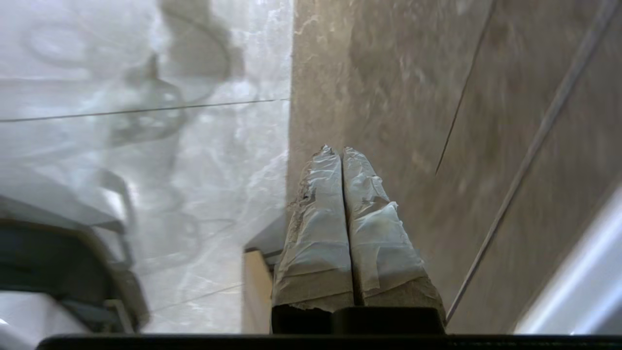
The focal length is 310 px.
From the viewpoint of this photo, point (457, 307) is 35.8 centimetres away.
From the viewpoint of this photo, point (366, 147) is 48.6 centimetres away.
The nearer to the camera, of point (441, 282) and point (374, 143), is point (441, 282).
